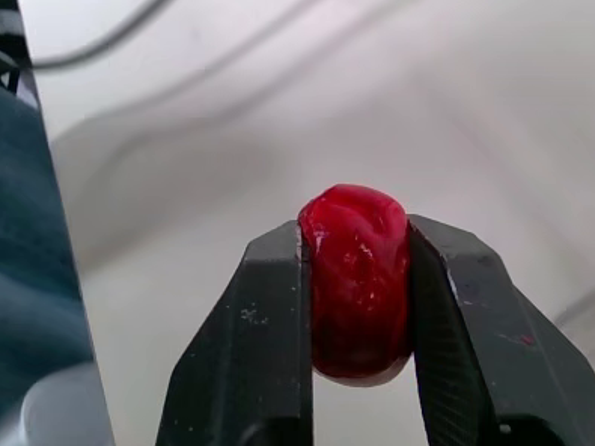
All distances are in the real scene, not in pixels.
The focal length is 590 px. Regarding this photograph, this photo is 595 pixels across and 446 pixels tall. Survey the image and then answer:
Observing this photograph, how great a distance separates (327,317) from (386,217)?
17 mm

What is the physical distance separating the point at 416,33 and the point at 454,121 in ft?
0.160

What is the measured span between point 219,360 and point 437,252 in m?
0.033

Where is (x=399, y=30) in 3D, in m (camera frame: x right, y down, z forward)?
(0.045, -0.085, 0.256)

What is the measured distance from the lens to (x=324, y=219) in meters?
0.089

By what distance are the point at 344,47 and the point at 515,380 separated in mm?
226

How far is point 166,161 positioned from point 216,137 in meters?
0.028

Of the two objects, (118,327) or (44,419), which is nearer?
(118,327)

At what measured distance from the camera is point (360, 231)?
8.7cm

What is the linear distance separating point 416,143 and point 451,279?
0.543 feet

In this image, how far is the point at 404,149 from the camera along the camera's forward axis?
233 mm

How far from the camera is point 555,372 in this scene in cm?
6.2

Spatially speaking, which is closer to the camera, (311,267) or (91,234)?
(311,267)

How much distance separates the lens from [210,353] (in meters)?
0.067

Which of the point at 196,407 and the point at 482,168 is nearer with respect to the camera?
the point at 196,407

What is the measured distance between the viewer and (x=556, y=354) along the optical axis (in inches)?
2.53

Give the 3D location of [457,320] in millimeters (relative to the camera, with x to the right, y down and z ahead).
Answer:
(18, 11, 69)

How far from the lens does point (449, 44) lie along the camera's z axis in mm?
243

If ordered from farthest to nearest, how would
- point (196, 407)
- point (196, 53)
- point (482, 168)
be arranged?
1. point (196, 53)
2. point (482, 168)
3. point (196, 407)

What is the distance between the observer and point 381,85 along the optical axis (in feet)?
0.819

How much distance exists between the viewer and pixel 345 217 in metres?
0.088

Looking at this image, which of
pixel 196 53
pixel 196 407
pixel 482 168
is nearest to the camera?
pixel 196 407

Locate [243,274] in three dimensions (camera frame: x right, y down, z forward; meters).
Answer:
(-0.007, 0.007, 0.076)
